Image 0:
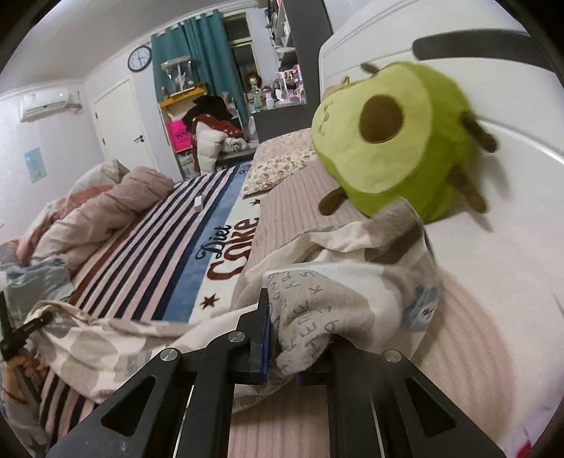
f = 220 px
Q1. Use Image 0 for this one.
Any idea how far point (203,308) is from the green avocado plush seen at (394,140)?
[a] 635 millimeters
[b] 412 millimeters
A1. b

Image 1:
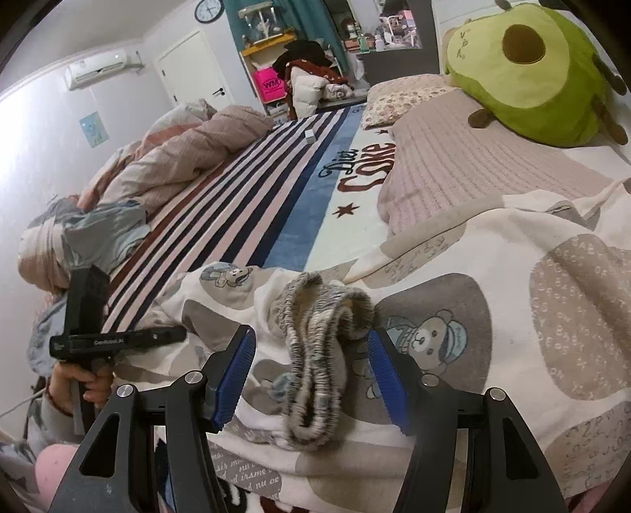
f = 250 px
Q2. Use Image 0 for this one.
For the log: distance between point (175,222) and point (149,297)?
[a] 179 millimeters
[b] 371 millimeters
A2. b

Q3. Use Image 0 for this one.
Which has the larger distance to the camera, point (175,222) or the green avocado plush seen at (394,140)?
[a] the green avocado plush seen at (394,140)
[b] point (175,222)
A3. b

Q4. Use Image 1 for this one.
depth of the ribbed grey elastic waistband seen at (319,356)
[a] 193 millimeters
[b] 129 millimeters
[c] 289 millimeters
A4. b

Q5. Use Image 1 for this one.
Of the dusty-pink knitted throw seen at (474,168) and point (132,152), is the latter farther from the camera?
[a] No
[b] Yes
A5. b

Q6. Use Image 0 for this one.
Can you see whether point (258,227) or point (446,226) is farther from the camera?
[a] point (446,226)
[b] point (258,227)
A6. b

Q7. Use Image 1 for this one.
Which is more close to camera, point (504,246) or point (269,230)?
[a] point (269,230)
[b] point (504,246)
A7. b

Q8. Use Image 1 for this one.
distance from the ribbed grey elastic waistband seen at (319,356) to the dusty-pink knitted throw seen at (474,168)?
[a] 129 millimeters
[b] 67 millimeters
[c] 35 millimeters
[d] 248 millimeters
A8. d

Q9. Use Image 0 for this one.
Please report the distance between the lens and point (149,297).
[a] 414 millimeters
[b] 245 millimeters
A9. a

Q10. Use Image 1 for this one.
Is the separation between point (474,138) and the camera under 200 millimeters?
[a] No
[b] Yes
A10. a

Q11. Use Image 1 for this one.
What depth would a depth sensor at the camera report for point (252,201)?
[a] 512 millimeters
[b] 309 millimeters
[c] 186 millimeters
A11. a

